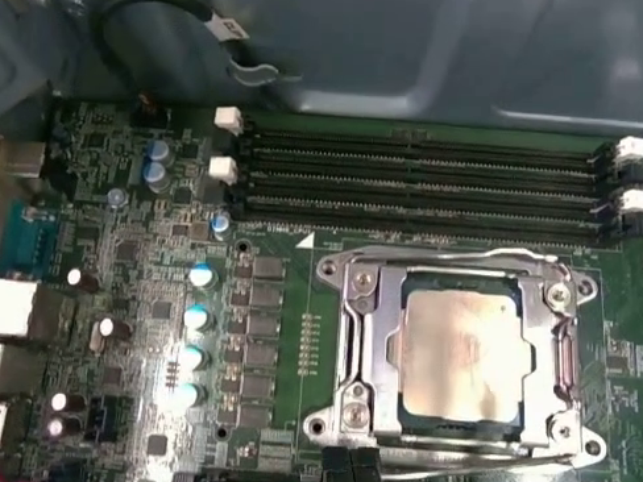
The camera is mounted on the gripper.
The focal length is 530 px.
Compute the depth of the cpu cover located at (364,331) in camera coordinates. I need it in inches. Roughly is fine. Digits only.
7
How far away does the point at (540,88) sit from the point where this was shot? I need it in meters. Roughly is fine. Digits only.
0.19
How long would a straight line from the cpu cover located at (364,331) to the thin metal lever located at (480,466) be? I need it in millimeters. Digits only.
59
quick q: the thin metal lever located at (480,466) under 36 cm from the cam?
Yes
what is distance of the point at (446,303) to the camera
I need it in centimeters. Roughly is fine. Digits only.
18
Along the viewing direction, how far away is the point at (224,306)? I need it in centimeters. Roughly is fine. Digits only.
19
